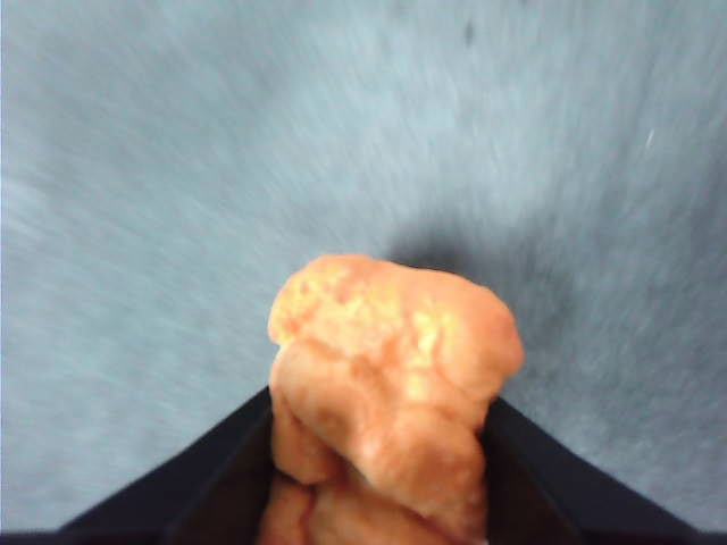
> Let me know the depth of the bread at pixel <392, 387>.
about 3.5 inches
> i need the depth for the surface at <70, 69>
about 7.5 inches
> Distance of the bread at pixel <392, 387> relative to the surface at <503, 21>?
about 5.1 inches
> Given the surface at <620, 295> and the surface at <365, 391>, return the one farther from the camera.
the surface at <620, 295>
